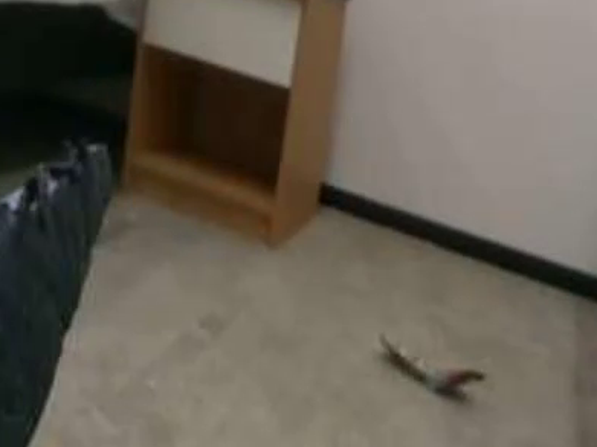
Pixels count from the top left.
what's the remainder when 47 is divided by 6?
It's 5
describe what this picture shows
A blurry view of a room corner with a small wood-coloured cabinet against a pale wall, dark pleated fabric on the left and a small thin object lying on the beige floor.
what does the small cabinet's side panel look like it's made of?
Wood or wood-effect board
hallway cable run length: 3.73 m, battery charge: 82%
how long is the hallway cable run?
The hallway cable run is 3.73 m long.
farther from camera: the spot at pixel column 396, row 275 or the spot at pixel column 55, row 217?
The spot at pixel column 396, row 275.
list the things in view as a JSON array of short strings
["small cabinet with open shelf", "wall", "dark baseboard", "floor", "dark pleated fabric", "small thin object on floor"]
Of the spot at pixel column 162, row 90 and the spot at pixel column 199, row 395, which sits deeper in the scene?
The spot at pixel column 162, row 90.
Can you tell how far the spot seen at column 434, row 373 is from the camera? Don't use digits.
Four feet.
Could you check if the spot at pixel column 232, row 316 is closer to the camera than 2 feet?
No.
